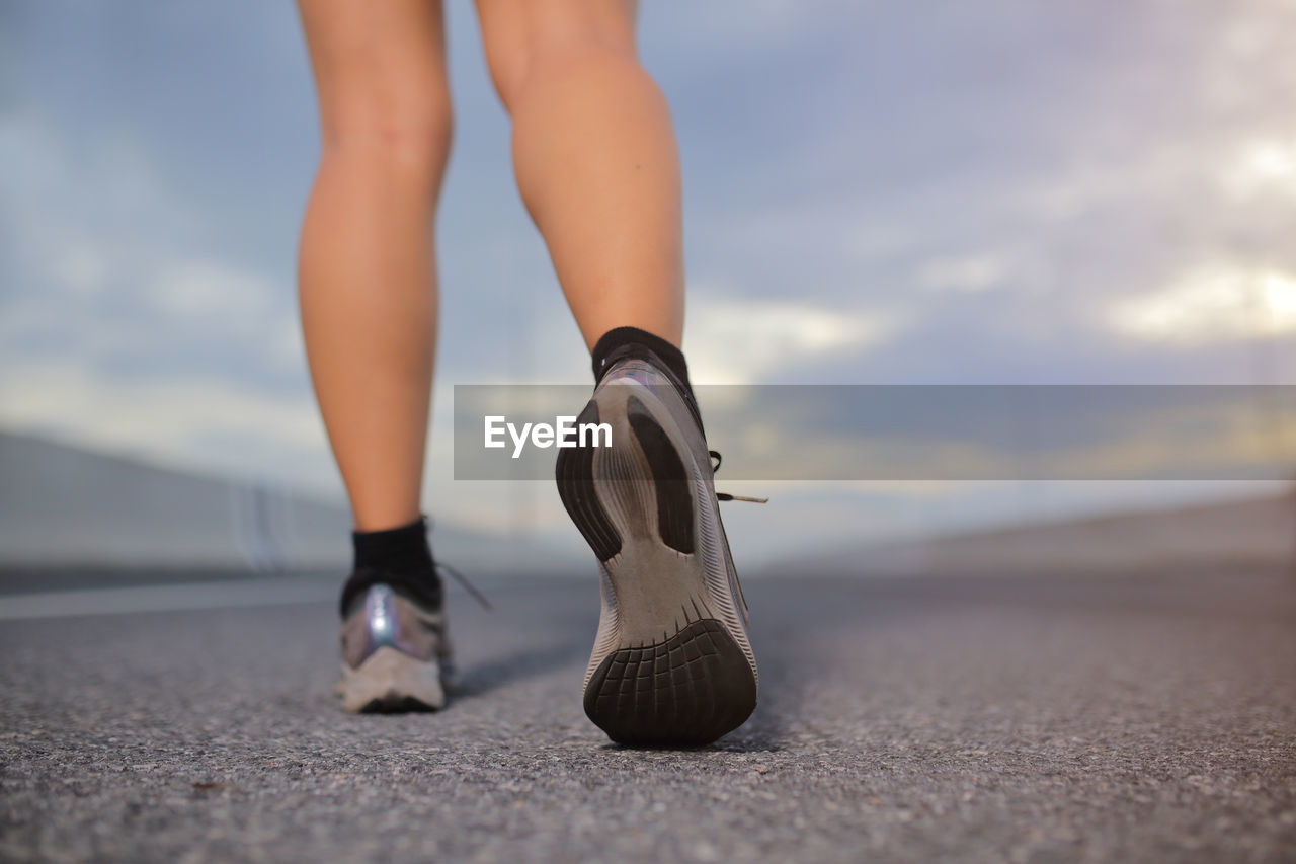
[INFO] the black ankle sock @ column 644, row 351 camera depth: 88.5 centimetres
[INFO] 3D dist the black ankle sock @ column 644, row 351 to the surface at column 365, row 339: 31.2 centimetres
[INFO] lens-to-surface at column 365, row 339 distance: 109.4 centimetres
[INFO] the surface at column 347, row 101 depth estimate: 114.0 centimetres
[INFO] the surface at column 403, row 429 → the surface at column 347, row 101 length: 28.6 centimetres
[INFO] lens-to-surface at column 403, row 429 distance: 111.3 centimetres
[INFO] viewer distance to the surface at column 523, row 48: 102.5 centimetres
